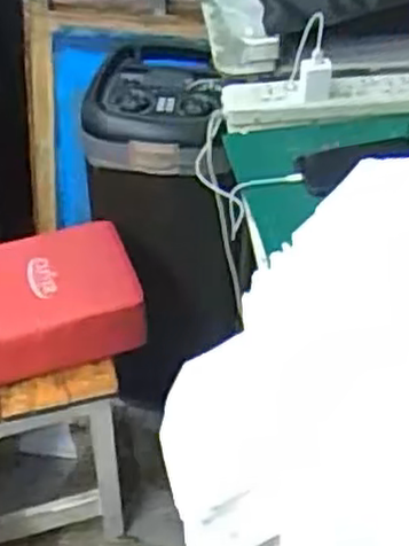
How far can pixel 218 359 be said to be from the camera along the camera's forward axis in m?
0.72

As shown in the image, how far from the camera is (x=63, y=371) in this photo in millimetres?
1213

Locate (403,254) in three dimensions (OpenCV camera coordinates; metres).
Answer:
(0.156, -0.015, 0.648)

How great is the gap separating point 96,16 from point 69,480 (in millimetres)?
944

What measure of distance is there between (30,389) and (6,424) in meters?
0.07

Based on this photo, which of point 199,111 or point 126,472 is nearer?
point 199,111

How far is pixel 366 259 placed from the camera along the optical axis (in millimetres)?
659

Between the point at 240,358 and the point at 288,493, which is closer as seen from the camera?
the point at 288,493

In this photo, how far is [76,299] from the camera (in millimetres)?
1205

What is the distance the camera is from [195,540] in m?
0.68

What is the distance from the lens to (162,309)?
134.7 centimetres

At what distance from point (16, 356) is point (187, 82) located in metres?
0.51

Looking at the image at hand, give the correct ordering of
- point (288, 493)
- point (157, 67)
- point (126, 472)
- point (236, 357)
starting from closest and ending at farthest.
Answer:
point (288, 493) < point (236, 357) < point (157, 67) < point (126, 472)

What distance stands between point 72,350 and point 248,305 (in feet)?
1.73

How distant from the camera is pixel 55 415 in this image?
1.23 meters

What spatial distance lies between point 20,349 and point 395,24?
72.7 centimetres

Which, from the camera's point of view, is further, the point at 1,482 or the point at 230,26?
the point at 1,482

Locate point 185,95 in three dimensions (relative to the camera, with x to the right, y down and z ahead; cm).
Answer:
(-3.1, -28.0, 134.0)

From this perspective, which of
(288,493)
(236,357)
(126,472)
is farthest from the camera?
(126,472)

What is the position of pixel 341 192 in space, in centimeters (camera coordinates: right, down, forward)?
(10.8, -6.3, 65.5)

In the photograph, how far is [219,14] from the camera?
1.31 meters

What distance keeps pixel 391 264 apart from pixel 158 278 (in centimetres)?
72.9

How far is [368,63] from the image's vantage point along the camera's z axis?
125.7 centimetres
